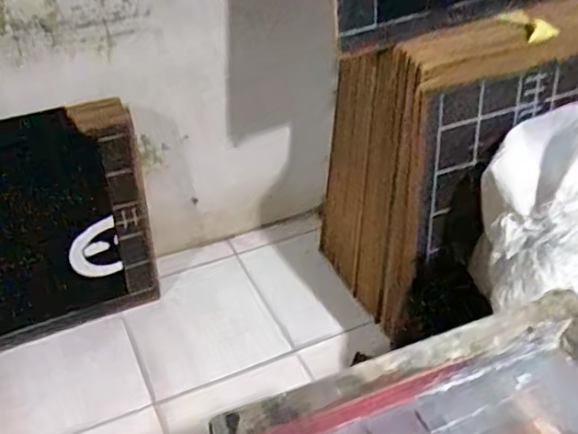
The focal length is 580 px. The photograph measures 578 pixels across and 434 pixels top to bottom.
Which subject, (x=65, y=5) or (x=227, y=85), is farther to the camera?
(x=227, y=85)

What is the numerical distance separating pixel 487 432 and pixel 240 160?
3.567 feet

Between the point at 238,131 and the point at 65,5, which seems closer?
the point at 65,5

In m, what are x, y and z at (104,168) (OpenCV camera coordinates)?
(-0.434, -0.114, 1.333)

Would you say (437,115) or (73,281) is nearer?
(437,115)

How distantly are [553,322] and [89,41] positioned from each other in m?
0.991

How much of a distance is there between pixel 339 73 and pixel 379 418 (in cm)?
91.2

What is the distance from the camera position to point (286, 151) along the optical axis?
1.673 meters

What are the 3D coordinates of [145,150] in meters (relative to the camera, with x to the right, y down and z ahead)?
(-0.365, -0.170, 1.452)

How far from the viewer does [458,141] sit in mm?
1203

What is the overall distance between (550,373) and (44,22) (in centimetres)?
103.2

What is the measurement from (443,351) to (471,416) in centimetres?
7.2

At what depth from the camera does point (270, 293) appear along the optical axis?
6.038 feet

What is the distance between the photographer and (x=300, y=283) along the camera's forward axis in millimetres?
1849

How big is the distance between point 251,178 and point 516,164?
74.7 centimetres

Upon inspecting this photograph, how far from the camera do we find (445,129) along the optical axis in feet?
3.855

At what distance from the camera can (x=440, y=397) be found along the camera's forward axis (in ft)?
2.176

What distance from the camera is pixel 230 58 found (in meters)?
1.430

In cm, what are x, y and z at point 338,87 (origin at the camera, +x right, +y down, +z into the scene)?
(11.8, -31.4, 143.0)

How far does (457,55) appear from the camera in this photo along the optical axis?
46.28 inches

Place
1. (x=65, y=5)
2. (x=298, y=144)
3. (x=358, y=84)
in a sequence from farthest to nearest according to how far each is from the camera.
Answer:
(x=298, y=144) > (x=358, y=84) > (x=65, y=5)

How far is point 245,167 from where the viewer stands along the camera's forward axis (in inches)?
64.12

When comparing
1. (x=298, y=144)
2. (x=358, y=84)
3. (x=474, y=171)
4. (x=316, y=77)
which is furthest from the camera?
(x=298, y=144)
